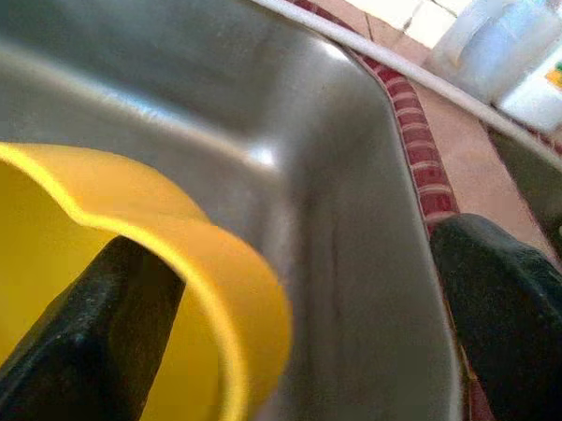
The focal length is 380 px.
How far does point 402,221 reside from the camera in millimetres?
197

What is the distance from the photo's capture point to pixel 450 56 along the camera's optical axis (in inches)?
11.27

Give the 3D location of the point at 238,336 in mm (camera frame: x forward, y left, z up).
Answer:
(63, 7, -21)

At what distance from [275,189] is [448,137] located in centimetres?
15.1

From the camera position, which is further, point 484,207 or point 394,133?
point 394,133

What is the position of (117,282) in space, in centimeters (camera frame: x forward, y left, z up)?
(6.4, 2.8, -1.2)

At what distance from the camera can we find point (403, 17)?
1.206 feet

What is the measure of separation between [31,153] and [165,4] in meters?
0.26

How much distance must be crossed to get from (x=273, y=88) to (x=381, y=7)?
0.15m

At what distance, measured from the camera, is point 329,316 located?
0.727ft

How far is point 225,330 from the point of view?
0.06 metres

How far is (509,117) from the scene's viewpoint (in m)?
0.34

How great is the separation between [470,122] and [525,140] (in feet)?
0.19

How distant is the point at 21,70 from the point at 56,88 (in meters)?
0.03

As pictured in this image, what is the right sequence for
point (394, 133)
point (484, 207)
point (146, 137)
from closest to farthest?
point (484, 207)
point (394, 133)
point (146, 137)

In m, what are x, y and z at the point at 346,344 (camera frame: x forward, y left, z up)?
(0.196, -0.034, -0.070)

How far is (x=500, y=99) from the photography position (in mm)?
336

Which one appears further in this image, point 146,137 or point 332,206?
point 146,137

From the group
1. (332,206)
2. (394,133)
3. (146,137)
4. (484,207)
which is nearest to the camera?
(484,207)

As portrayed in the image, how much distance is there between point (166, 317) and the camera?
80 mm

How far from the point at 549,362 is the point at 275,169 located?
0.966ft

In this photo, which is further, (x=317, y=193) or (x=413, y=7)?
(x=413, y=7)

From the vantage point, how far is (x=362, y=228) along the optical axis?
22.8cm
